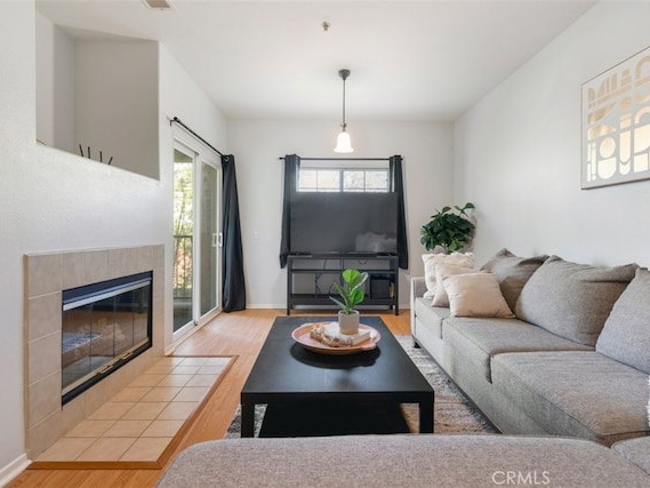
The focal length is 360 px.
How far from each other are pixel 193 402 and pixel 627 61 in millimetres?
3336

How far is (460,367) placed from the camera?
2212 millimetres

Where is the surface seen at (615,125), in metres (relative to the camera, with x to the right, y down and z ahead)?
(1.79, -0.73, 2.16)

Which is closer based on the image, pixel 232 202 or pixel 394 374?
pixel 394 374

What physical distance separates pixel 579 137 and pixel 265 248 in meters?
3.70

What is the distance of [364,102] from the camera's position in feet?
13.7

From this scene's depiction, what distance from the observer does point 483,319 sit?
2.42 metres

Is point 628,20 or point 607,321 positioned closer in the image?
point 607,321

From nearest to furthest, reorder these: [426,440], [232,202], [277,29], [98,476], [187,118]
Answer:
[426,440]
[98,476]
[277,29]
[187,118]
[232,202]

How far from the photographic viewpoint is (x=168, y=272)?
3160 mm

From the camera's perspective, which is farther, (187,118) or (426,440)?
(187,118)

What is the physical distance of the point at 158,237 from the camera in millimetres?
2962

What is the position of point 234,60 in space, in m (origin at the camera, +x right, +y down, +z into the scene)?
(-0.81, -1.65, 3.21)

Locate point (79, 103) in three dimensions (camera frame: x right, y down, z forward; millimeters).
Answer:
(-2033, -1163, 2982)

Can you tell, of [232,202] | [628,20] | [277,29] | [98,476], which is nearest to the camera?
[98,476]

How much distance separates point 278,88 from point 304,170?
1344 millimetres

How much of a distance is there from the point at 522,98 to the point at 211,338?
376 cm

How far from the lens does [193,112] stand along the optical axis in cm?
367

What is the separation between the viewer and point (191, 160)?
12.6ft

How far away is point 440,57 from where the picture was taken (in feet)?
10.2

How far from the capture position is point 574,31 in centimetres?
256

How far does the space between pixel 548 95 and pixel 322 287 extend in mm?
3280

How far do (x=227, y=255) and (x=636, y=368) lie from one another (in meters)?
4.14
